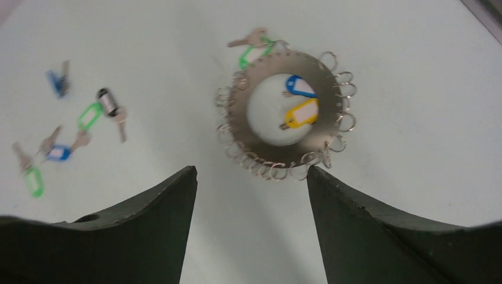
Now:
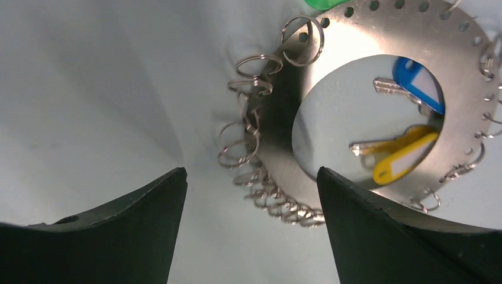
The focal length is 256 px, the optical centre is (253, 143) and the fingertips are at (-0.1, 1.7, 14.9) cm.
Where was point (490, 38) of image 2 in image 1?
[317, 58]
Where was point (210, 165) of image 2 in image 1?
[212, 142]
